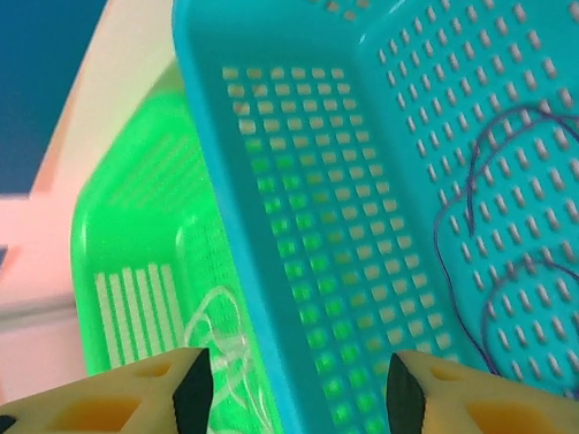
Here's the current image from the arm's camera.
(1) Report the depth value at point [379, 303].
Solution: Roughly 221 millimeters.
(2) Verify: point [180, 374] has smaller depth from the camera than point [65, 280].
Solution: yep
(3) distance camera point [243, 190]
Solution: It's 212 millimeters away.
(4) Less than 200 millimeters between the lens and point [225, 339]?
Solution: nope
(5) What's the camera depth reading for point [80, 32]?
Solution: It's 255 millimeters away.
